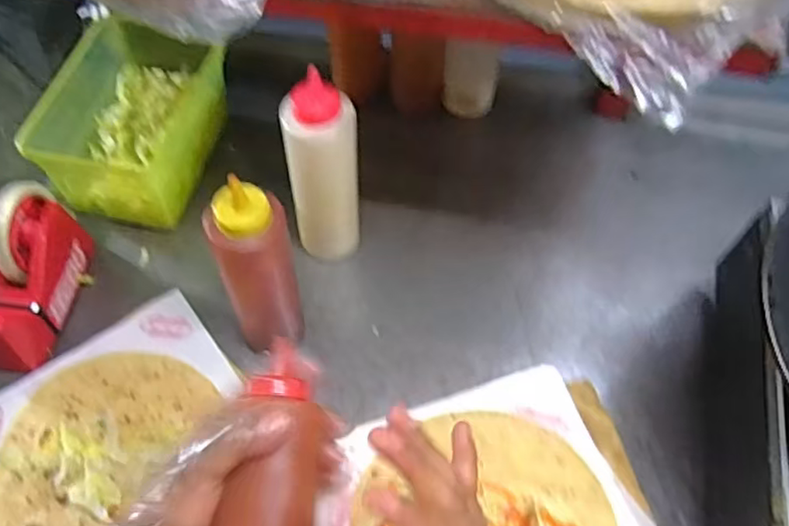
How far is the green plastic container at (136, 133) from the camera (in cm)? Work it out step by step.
Edge pixels: (148, 28), (95, 216)
Physical span ≈ 21.5 cm
Span in the image = √((148 - 95)² + (216 - 28)²) = 195 px
Focal length ≈ 620 px
Distance from the camera = focal length · physical span / span in the image = 620 · 21.5 / 195 = 68.4 cm
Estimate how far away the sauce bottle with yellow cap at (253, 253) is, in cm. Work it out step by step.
Edge pixels: (229, 175), (271, 350)
Physical span ≈ 15.1 cm
Span in the image = √((271 - 229)² + (350 - 175)²) = 180 px
Distance from the camera = focal length · physical span / span in the image = 620 · 15.1 / 180 = 52.0 cm
